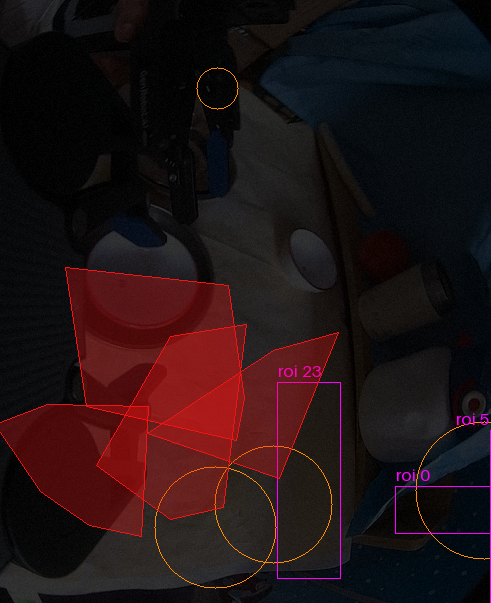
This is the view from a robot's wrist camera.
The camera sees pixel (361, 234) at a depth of 37.3 cm.
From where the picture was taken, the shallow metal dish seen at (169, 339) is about 19.2 cm away.
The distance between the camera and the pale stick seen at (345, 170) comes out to 40.7 cm.
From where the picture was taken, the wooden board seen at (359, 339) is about 28.8 cm away.
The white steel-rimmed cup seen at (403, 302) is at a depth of 24.8 cm.
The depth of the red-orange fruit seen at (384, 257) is 30.1 cm.
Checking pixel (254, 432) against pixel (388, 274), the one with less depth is pixel (254, 432).
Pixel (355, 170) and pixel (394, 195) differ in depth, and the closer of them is pixel (394, 195).
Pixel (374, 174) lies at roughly 39.8 cm from the camera.
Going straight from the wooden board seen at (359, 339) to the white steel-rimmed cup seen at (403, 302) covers 6.6 cm.
